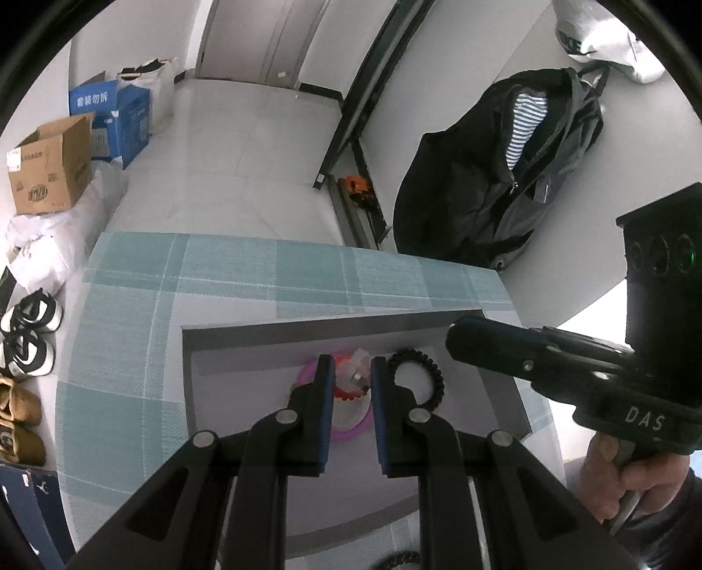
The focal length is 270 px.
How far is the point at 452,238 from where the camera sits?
391mm

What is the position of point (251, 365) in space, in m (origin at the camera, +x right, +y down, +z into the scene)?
(-0.055, 0.037, 0.141)

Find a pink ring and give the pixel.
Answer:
[351,431]

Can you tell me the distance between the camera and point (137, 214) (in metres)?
0.611

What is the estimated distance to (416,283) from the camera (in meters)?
0.254

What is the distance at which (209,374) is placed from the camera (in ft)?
0.453

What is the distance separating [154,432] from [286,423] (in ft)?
0.339

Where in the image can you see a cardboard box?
[48, 171]

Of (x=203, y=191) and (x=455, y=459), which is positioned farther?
(x=203, y=191)

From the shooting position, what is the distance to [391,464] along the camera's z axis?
6.5cm

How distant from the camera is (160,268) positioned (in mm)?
161

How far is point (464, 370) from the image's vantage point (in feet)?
0.601

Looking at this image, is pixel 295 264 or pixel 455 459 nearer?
pixel 455 459

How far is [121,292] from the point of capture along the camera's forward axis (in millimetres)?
137

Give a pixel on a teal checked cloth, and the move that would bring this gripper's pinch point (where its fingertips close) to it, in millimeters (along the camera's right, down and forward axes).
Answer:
(246, 272), offset (-77, -55, 60)

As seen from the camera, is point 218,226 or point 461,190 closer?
point 461,190

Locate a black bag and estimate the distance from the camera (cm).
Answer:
(482,184), 32.0 cm

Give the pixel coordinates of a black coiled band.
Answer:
(432, 376)

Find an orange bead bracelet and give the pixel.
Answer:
(348,394)

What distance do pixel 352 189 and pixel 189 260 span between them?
0.896 m

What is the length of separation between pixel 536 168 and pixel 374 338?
0.330m

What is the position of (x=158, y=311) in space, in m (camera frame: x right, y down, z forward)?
(-0.127, 0.008, 0.146)

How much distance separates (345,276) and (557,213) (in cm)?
37.0
